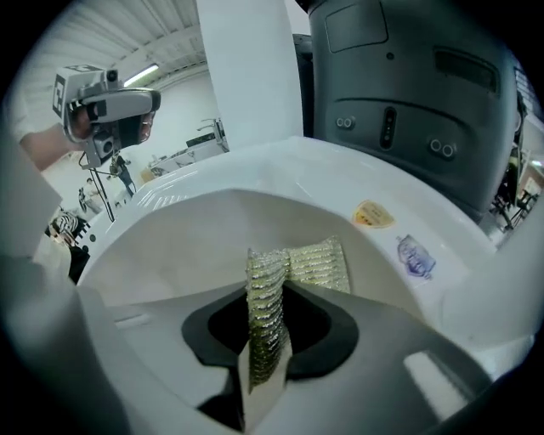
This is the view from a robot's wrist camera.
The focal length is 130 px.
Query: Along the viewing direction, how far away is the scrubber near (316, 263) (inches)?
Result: Estimated at 4.1 in.
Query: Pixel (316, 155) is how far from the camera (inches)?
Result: It's 8.3 in away.
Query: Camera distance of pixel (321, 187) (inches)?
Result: About 6.0 in.
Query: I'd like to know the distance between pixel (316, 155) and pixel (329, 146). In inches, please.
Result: They're about 1.4 in apart.
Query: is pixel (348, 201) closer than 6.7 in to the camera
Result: yes
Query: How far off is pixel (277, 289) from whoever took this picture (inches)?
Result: About 3.5 in from the camera.
